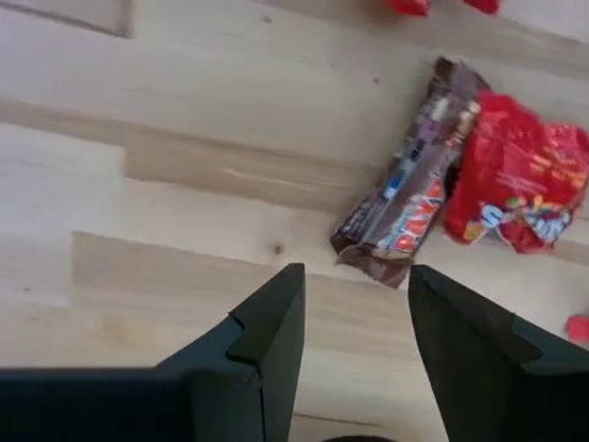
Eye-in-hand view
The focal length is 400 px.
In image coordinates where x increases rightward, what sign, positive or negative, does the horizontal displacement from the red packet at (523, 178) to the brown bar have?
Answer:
negative
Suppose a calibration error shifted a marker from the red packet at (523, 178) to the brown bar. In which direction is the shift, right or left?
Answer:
left
